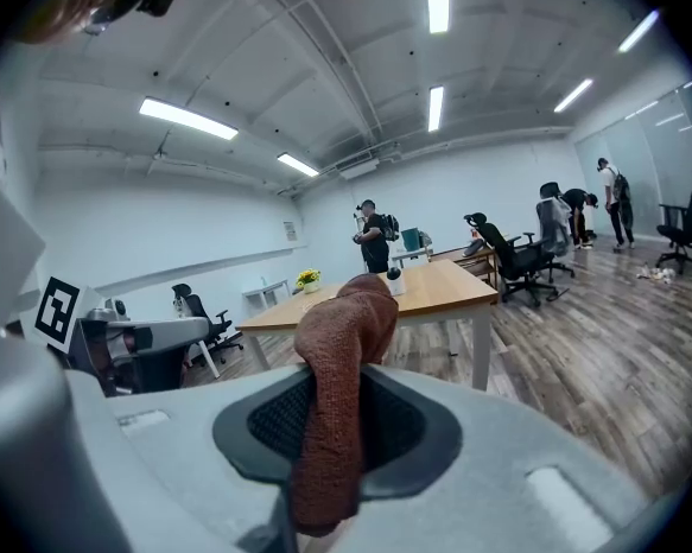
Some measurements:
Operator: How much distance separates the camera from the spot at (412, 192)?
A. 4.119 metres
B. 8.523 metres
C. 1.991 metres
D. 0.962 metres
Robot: A
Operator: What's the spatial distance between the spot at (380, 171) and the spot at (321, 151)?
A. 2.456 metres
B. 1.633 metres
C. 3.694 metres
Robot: B
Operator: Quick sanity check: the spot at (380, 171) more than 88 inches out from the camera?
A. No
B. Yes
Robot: B
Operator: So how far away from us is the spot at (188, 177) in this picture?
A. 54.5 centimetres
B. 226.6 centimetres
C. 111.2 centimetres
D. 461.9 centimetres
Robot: B
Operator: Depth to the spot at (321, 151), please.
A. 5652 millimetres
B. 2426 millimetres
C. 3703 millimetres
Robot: C
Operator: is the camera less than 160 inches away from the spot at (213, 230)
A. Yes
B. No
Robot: A
